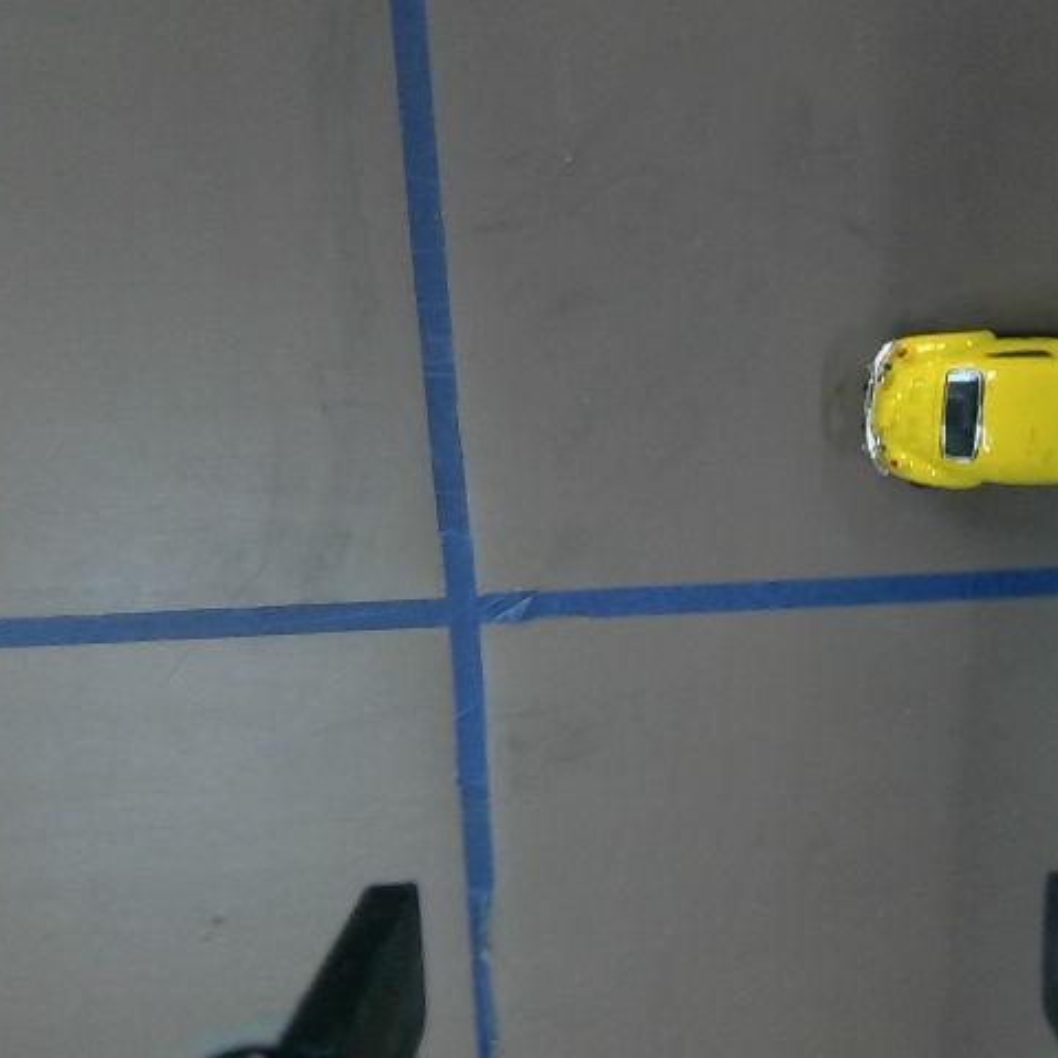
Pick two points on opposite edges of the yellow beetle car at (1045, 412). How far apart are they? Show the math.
Real size ≈ 4.3 cm
Edge pixels: (1045, 482), (1047, 337)
Apparent size = √((1047 - 1045)² + (482 - 337)²) = 145 px
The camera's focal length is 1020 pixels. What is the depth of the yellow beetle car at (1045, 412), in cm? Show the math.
Distance from the camera = focal length · real size / apparent size = 1020 · 4.3 / 145 = 30.2 cm
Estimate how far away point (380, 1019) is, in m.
0.122
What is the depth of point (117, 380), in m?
0.314
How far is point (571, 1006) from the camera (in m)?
0.371
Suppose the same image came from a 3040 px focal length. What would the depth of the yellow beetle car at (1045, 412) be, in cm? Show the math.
Distance from the camera = focal length · real size / apparent size = 3040 · 4.3 / 145 = 90.2 cm
